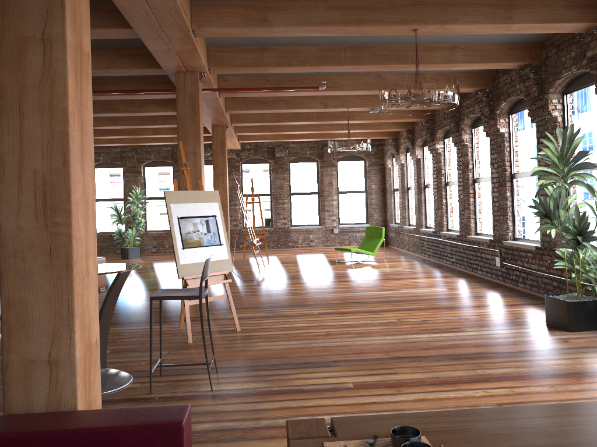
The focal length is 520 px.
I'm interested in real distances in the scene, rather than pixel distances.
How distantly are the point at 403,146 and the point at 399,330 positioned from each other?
887cm

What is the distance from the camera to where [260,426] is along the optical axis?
10.5 ft

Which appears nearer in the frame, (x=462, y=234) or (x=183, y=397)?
(x=183, y=397)

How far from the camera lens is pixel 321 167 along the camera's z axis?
15.9 m

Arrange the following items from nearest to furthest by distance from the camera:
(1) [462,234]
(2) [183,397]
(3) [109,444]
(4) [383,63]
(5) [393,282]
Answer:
(3) [109,444] → (2) [183,397] → (4) [383,63] → (5) [393,282] → (1) [462,234]

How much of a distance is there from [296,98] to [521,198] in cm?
422

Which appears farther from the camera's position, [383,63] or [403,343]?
[383,63]

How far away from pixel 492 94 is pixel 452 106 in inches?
128

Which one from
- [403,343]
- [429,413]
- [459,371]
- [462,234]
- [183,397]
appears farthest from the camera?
[462,234]

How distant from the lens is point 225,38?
6189 mm

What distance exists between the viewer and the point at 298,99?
374 inches

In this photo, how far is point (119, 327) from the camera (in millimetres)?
6023

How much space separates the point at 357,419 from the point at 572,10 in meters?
5.04

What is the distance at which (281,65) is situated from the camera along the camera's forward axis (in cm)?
655

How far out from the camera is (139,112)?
30.6 feet

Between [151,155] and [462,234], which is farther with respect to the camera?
[151,155]

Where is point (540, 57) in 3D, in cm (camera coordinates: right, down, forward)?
(317, -186, 677)

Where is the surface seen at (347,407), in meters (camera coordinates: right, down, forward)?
(0.32, 1.39, 3.45)

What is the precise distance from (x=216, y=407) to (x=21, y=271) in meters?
1.94

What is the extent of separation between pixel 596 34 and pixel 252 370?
4.82 m

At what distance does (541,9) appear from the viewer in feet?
17.3

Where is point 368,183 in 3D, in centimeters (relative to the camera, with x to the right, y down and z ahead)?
(218, -50, 1602)

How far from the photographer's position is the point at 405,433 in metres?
1.77
